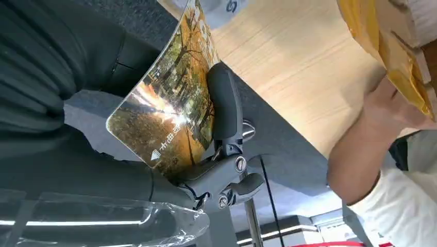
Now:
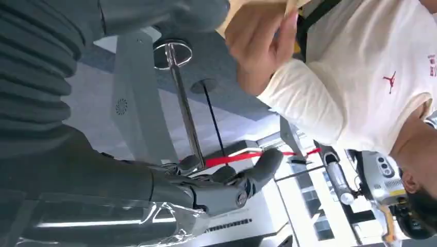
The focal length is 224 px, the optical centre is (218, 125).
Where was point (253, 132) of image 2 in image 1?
[306, 207]
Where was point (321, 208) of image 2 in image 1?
out of view
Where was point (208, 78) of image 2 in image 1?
[266, 154]
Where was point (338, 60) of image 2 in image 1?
out of view
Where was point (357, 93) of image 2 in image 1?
out of view
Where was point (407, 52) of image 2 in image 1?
out of view
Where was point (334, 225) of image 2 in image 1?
out of view
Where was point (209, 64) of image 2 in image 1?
[270, 140]
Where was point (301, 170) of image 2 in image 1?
out of view
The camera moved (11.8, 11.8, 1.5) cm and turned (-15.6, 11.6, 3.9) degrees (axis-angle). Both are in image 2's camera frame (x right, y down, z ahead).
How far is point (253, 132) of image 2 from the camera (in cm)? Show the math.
Match in image 1: (306, 207)
Lens distortion: small
Corrected for the turn = (306, 207) rotated by (15.6, -11.6, -3.9) degrees = (256, 136)
Parallax in y = 136 - 132 = 4 px, too small to triangulate
Estimated depth ~ 502.3 cm
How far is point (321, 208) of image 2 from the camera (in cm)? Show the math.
Match in image 1: out of view, so can't triangulate
Estimated depth ~ 451.2 cm
